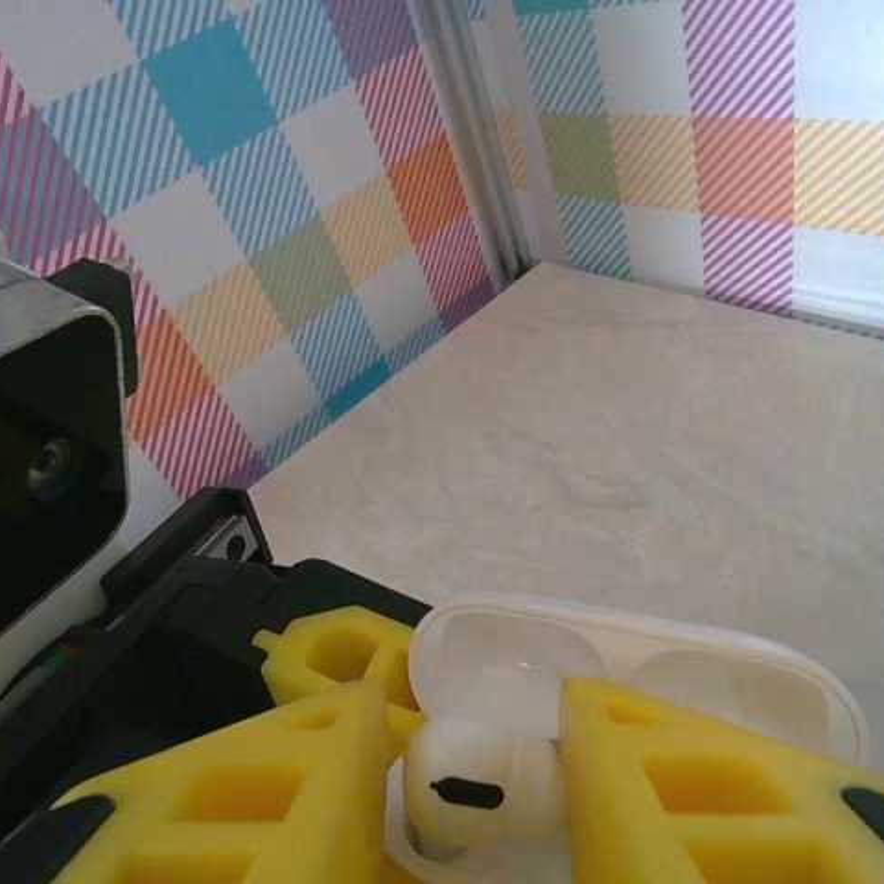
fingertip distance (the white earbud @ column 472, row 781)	0.9 cm
